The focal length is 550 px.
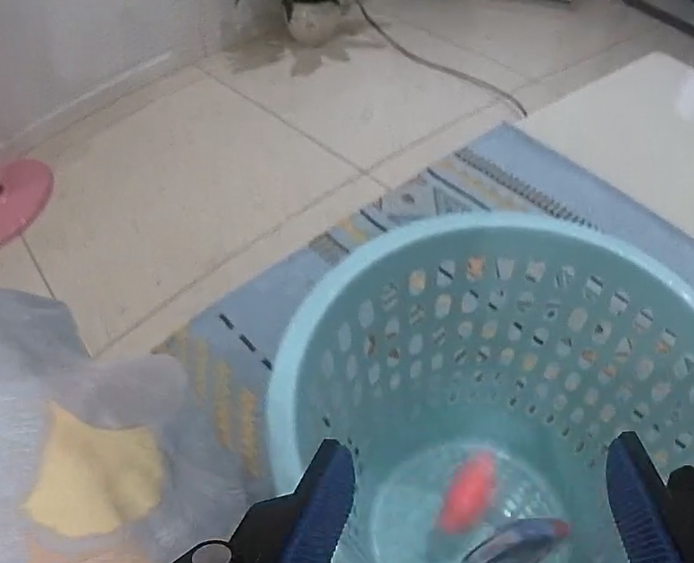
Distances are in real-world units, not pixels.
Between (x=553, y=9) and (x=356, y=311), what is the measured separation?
8.202ft

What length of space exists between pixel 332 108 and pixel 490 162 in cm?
93.2

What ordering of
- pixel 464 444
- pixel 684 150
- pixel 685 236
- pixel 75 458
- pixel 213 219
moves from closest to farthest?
pixel 75 458 < pixel 464 444 < pixel 685 236 < pixel 684 150 < pixel 213 219

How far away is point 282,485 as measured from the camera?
23.2cm

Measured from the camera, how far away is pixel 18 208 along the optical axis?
134.7cm

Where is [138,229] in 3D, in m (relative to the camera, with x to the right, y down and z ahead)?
(-0.524, -0.130, 1.301)

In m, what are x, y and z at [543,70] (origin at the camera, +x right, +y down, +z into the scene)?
(0.683, -0.791, 1.823)

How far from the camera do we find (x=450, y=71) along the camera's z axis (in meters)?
1.777

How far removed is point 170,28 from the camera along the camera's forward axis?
1.702 m

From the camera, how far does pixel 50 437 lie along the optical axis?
0.513 feet

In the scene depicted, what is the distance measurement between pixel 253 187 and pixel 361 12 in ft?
3.699

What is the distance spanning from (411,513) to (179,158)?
50.54 inches

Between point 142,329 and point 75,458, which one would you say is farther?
point 142,329

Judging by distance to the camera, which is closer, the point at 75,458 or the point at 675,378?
the point at 75,458

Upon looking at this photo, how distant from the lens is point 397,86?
66.87 inches

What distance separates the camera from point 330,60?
1812 millimetres

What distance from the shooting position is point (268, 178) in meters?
1.403

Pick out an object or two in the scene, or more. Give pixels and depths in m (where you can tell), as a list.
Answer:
- white coffee table (662, 149): 0.827 m
- blue card box (515, 546)
- red packet (469, 494)
- light blue perforated basket (394, 338): 0.373 m
